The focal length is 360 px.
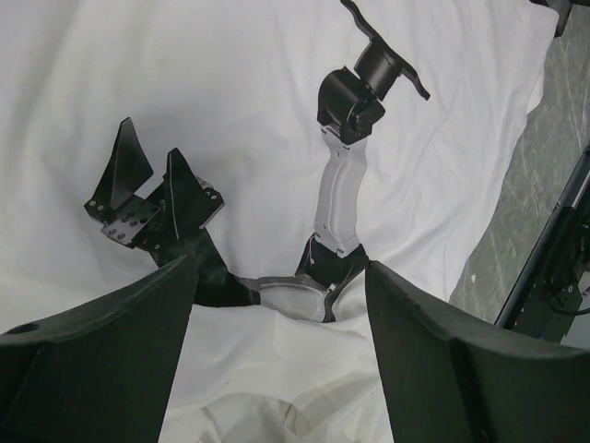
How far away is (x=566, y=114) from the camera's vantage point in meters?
0.471

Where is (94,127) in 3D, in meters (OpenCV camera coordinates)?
(-0.110, -0.053, 0.198)

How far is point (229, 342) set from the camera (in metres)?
0.224

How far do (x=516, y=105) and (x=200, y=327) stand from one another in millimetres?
408

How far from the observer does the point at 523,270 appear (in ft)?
1.448

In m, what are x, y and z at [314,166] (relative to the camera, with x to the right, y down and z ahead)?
(0.016, -0.043, 0.271)

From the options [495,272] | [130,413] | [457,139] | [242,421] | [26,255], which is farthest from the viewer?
[495,272]

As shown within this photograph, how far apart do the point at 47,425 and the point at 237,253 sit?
179mm

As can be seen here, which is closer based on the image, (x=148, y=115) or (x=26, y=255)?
(x=26, y=255)

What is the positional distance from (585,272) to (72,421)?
0.636 m

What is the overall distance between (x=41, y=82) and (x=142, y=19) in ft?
0.215

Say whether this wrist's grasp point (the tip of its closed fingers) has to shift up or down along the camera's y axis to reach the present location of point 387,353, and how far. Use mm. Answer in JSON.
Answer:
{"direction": "down", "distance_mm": 23}

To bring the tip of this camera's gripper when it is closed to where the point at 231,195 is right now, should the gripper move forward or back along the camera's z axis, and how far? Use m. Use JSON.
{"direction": "forward", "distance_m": 0.091}

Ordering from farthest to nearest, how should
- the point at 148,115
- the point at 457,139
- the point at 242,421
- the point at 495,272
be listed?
1. the point at 495,272
2. the point at 457,139
3. the point at 242,421
4. the point at 148,115

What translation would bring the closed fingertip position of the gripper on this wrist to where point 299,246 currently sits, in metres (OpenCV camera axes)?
(0.010, -0.001, 0.119)

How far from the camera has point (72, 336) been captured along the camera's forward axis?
0.228ft

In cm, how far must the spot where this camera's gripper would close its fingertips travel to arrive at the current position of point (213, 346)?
9.9

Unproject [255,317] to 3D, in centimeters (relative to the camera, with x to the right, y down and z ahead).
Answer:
(-2.5, 6.1, 23.7)

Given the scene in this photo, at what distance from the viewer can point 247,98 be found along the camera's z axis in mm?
241

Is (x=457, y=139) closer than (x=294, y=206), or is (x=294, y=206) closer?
(x=294, y=206)

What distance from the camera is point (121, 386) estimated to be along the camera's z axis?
0.088 metres

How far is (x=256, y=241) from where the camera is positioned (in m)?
0.251

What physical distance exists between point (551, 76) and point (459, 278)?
0.967ft

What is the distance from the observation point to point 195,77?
0.223 meters

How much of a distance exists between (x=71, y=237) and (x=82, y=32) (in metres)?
0.110

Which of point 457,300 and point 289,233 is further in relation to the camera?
point 457,300

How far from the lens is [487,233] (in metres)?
0.397
